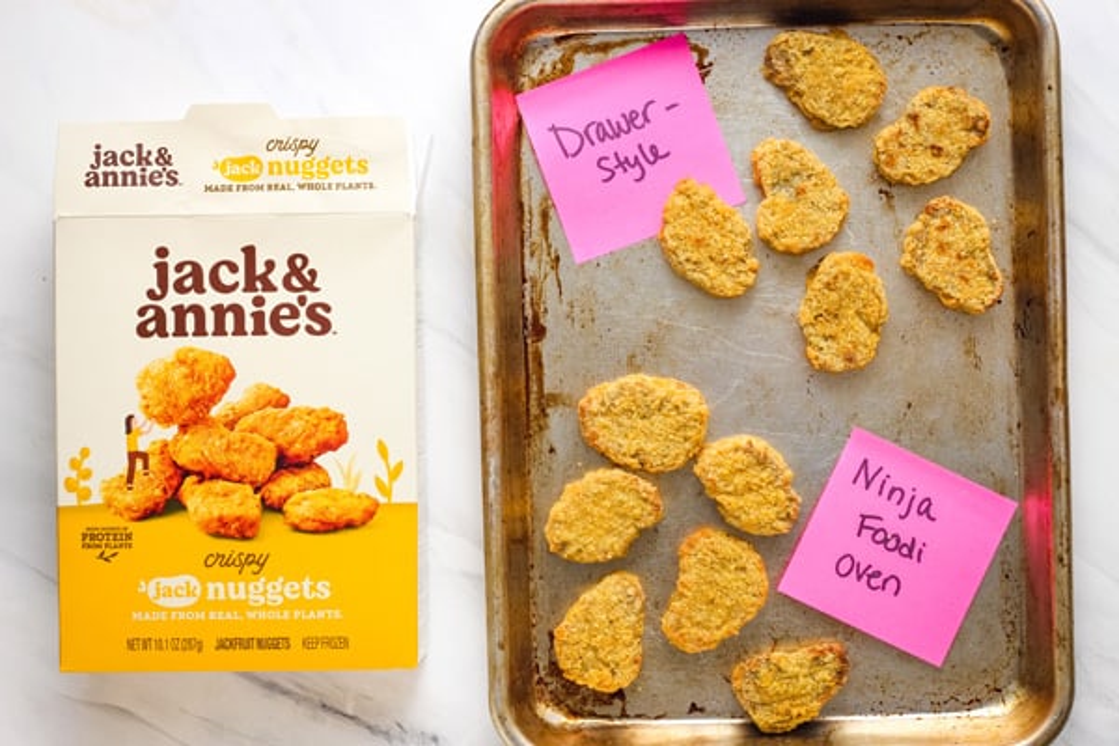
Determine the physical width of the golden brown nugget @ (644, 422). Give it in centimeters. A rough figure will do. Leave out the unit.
4
